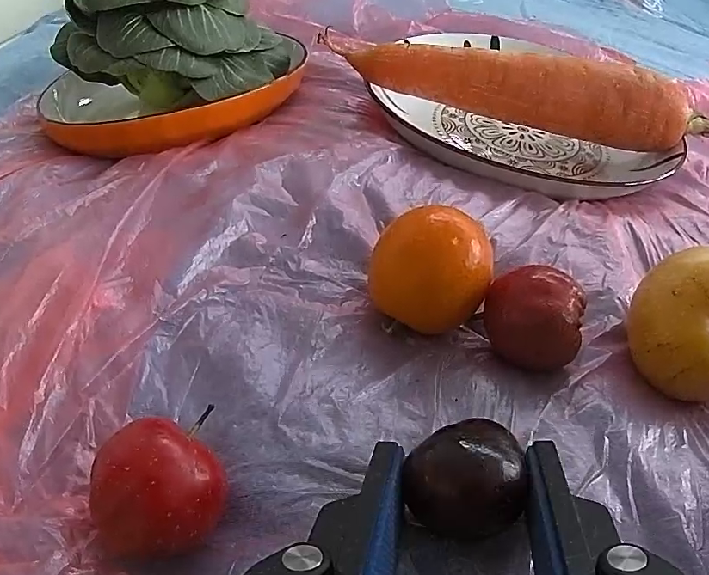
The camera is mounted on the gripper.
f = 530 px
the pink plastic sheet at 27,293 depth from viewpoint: 14.7 centimeters
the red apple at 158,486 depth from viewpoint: 10.0 centimeters
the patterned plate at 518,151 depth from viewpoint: 25.3 centimeters
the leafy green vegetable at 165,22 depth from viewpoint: 24.3 centimeters
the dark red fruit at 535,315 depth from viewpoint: 14.7 centimeters
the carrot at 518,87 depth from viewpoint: 24.6 centimeters
